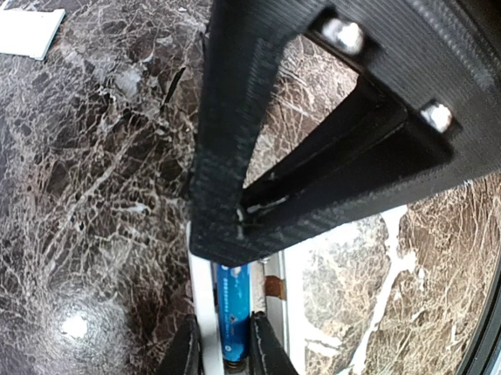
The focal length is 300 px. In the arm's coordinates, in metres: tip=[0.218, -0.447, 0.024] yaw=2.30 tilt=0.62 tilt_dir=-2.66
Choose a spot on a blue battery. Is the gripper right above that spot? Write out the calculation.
Blue battery: at (232, 279)
Going straight down, the gripper lands at: (225, 325)
Gap right in the image ≈ 0.000 m
Gap up in the image ≈ 0.019 m
Image right, in the arm's axes = (cos(yaw), sin(yaw)) = (cos(2.30), sin(2.30)) = (-0.666, 0.746)
Image up, in the arm's axes = (-sin(yaw), cos(yaw)) = (-0.746, -0.666)
Move = gap right · image right + gap up · image up = 0.000 · (-0.666, 0.746) + 0.019 · (-0.746, -0.666) = (-0.014, -0.013) m
Goal = tip + move = (0.218, -0.447) + (-0.014, -0.013) = (0.204, -0.460) m
Distance to move = √((-0.014)² + (-0.013)²) = 0.019 m
Lined up (within 0.02 m)? 0.019 < 0.02, so yes
